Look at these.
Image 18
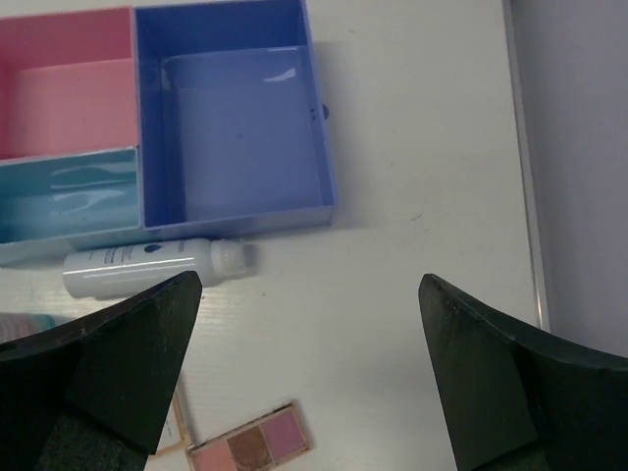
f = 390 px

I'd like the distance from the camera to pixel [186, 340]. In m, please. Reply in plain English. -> Estimated at 0.140 m.
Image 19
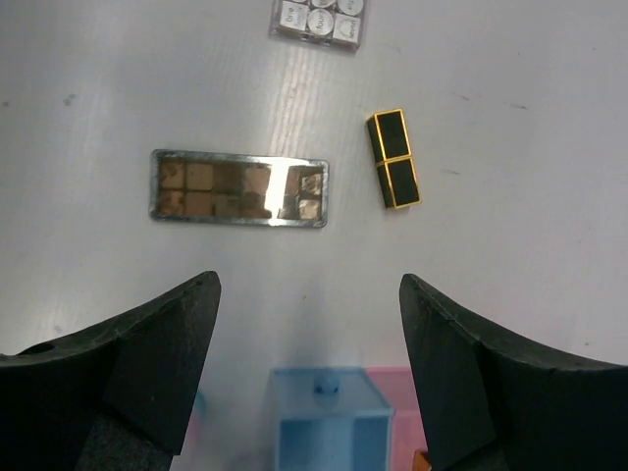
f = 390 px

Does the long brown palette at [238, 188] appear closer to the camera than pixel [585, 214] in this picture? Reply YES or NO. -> YES
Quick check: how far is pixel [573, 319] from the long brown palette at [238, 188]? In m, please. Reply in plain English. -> It's about 0.320 m.
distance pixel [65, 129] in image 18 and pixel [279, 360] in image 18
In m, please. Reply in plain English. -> Roughly 0.332 m in a straight line.
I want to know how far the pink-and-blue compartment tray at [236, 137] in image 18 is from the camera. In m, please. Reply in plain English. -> The camera is 0.416 m from the pink-and-blue compartment tray at [236, 137] in image 18.
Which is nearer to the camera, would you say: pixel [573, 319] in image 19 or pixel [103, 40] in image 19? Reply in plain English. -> Pixel [103, 40] in image 19 is the nearer one.
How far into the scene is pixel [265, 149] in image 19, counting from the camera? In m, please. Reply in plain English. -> Estimated at 0.295 m.
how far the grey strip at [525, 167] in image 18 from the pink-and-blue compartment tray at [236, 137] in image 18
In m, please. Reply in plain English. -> About 0.325 m.
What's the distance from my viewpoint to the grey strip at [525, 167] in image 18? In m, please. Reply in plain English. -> It's roughly 0.433 m from the lens.
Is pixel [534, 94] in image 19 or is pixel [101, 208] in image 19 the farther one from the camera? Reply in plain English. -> I think pixel [534, 94] in image 19.
